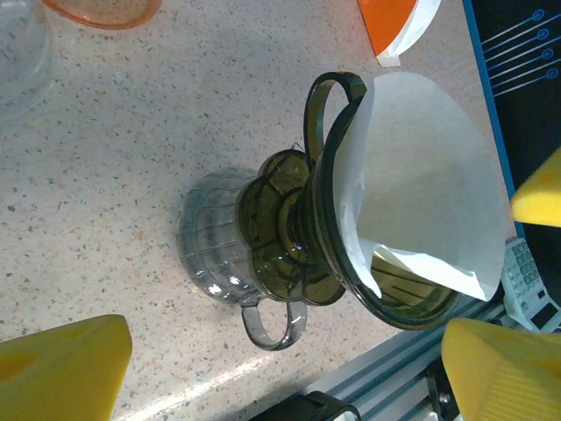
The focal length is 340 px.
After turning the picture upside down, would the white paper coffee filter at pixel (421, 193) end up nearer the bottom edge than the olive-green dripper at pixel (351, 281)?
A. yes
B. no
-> A. yes
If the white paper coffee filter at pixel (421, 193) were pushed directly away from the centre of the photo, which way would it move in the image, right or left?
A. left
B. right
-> B. right
